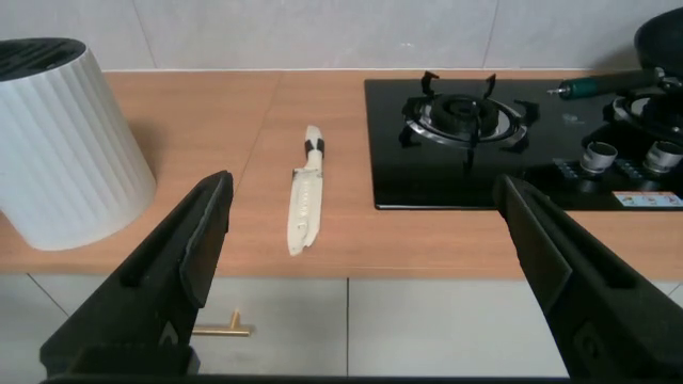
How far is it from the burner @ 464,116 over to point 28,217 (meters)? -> Approx. 0.597 meters
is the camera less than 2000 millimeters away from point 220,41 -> Yes
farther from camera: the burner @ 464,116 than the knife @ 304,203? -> Yes
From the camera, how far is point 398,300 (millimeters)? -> Approx. 457 millimeters
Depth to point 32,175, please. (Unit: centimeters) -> Approx. 34.4 centimeters
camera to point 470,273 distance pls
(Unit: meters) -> Approx. 0.382 meters
